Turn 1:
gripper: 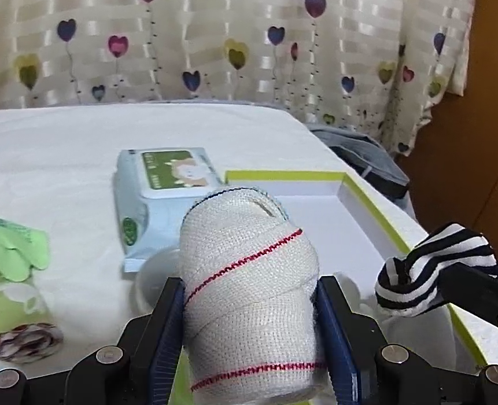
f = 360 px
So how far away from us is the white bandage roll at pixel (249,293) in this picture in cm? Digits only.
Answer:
9.7
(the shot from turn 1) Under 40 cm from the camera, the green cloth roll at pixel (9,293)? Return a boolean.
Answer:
true
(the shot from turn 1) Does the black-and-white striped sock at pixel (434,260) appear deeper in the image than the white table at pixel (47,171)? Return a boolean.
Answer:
false
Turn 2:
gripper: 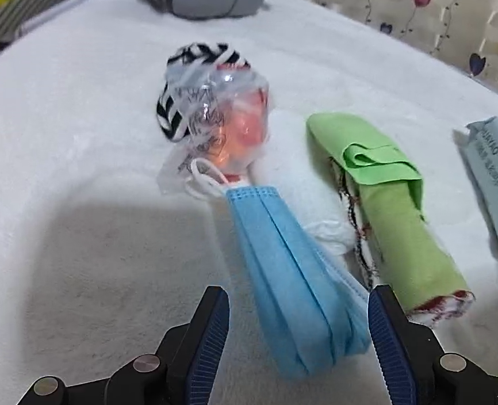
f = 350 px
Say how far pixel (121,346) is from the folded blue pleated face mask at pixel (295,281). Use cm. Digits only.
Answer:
7.4
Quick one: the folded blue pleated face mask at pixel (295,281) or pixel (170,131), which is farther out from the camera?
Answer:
pixel (170,131)
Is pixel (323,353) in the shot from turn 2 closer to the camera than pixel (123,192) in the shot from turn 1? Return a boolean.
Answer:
true
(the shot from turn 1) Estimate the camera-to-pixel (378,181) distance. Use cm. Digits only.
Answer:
74.9
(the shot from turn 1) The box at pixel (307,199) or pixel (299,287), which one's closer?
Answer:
pixel (299,287)
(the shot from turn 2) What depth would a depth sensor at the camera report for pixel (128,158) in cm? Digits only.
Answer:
19.2
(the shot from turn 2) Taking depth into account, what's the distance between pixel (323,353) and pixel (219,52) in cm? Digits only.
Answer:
17.5
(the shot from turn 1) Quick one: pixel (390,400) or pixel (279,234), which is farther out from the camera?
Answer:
pixel (279,234)
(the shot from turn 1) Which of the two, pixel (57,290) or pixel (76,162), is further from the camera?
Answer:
pixel (76,162)
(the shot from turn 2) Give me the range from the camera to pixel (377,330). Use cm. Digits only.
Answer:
9.7
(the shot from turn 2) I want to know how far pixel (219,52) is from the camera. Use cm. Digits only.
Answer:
20.3
